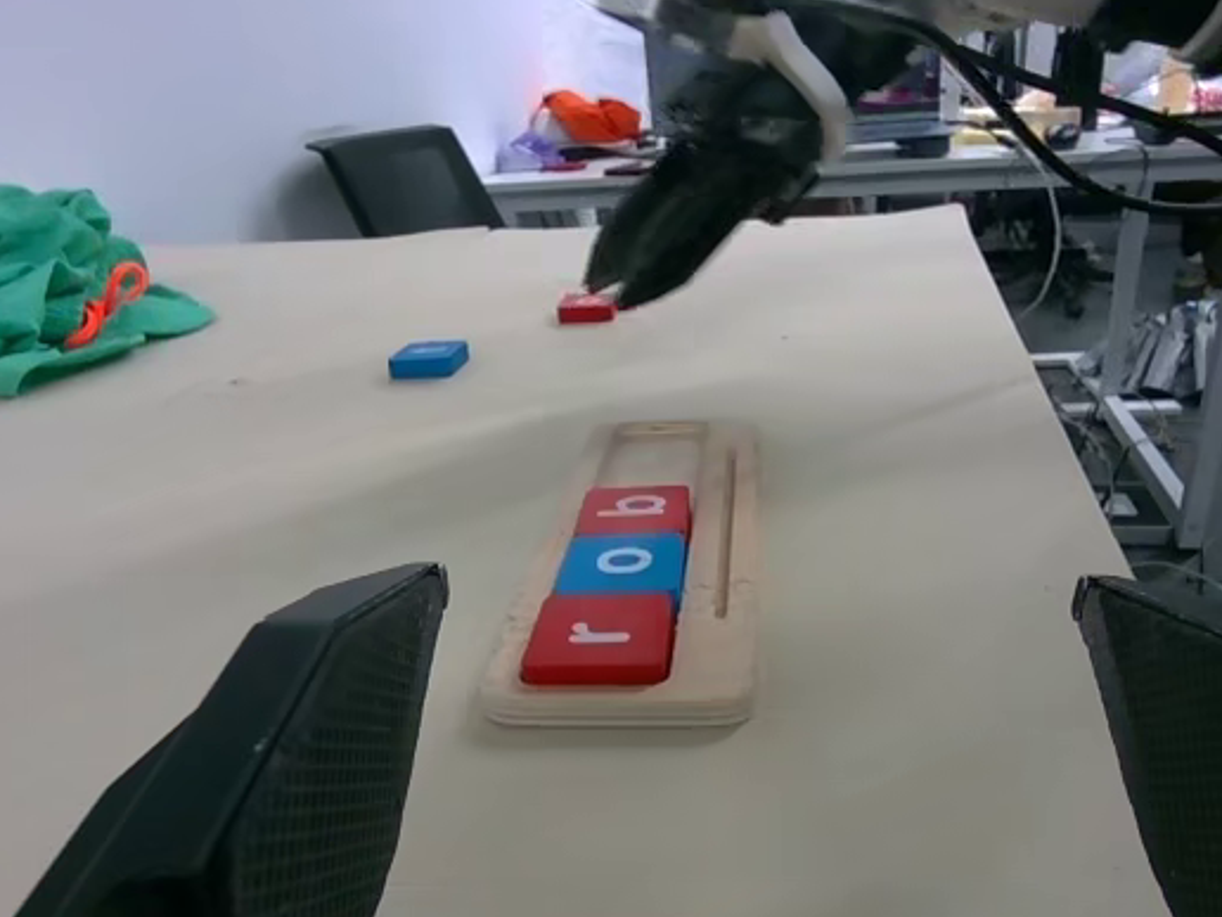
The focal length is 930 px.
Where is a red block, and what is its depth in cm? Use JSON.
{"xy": [590, 638], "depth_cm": 20.5}
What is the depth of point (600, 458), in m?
0.31
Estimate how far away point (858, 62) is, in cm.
30.0
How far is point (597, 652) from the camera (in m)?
0.20
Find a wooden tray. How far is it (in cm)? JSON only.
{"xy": [711, 456], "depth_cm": 30.0}
